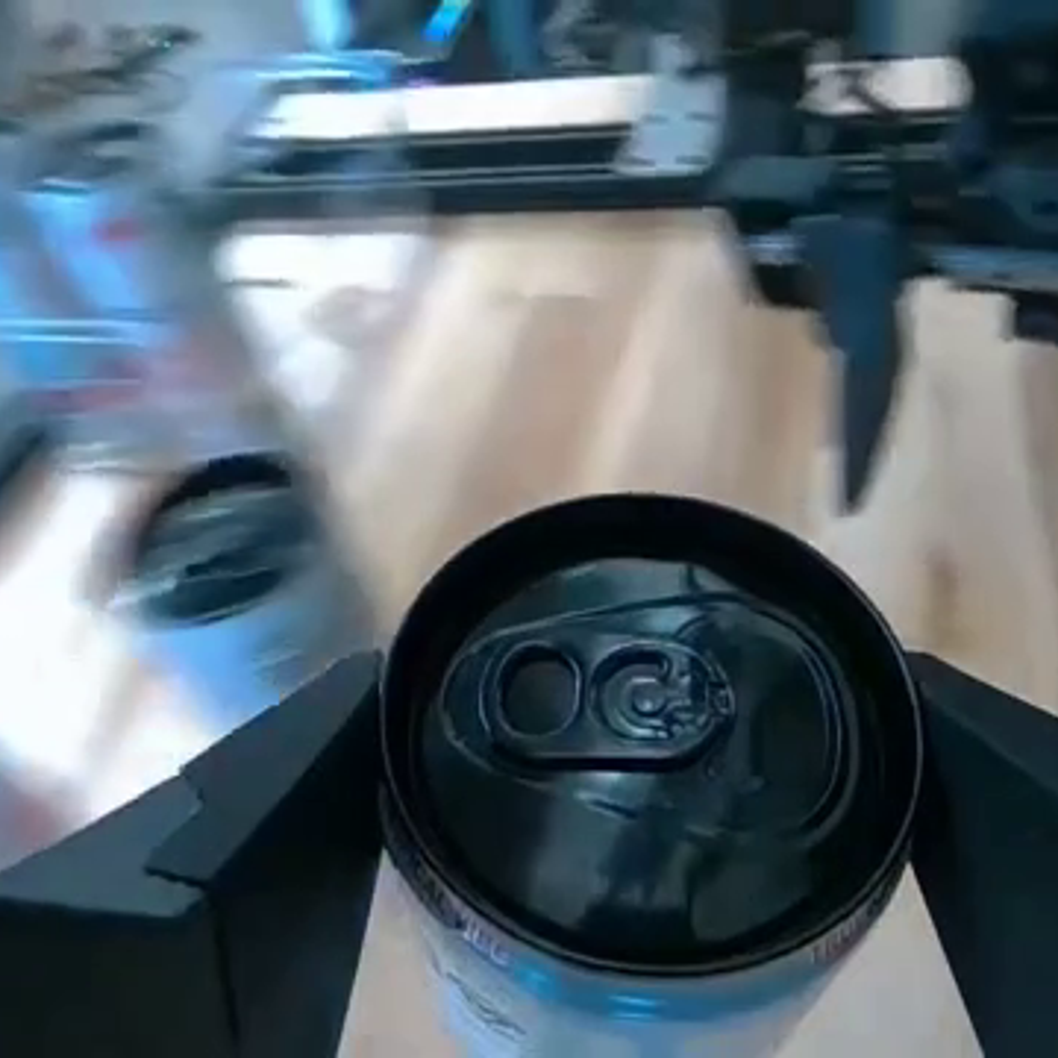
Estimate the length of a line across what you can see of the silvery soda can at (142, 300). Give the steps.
Actual span ≈ 5.2 cm
Endpoints: (102, 320), (211, 268)
Span in pixels = √((211 - 102)² + (320 - 268)²) = 121 px
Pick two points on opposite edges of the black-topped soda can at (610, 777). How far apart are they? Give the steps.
Actual span ≈ 5.2 cm
Endpoints: (386, 777), (918, 777)
Span in pixels = 918 - 386 = 532 px
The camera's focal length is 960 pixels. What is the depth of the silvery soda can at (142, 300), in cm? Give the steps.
Depth = focal length · actual span / span in pixels = 960 · 5.2 / 121 = 41.3 cm
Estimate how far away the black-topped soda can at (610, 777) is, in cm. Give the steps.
Depth = focal length · actual span / span in pixels = 960 · 5.2 / 532 = 9.4 cm
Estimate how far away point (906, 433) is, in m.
0.435
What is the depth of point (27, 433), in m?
0.519
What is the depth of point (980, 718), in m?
0.088
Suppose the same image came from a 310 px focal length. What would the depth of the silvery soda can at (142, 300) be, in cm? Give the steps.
Depth = focal length · actual span / span in pixels = 310 · 5.2 / 121 = 13.3 cm
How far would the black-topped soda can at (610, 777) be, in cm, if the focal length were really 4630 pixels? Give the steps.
Depth = focal length · actual span / span in pixels = 4630 · 5.2 / 532 = 45.3 cm
